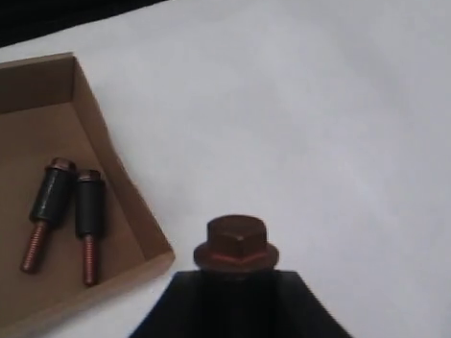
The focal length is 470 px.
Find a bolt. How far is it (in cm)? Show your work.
Position in the image: (52, 200)
Opposite edges: (27, 272), (66, 159)
Apparent span = sqrt((66 - 27)^2 + (272 - 159)^2) = 120 px
True span: about 7.2 cm
Depth = focal length * true span / apparent span = 470 * 7.2 / 120 = 28.2 cm
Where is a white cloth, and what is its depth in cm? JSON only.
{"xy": [352, 108], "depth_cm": 44.0}
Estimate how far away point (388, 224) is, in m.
0.401
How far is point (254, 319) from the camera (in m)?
0.102
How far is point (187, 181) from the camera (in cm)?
35.3
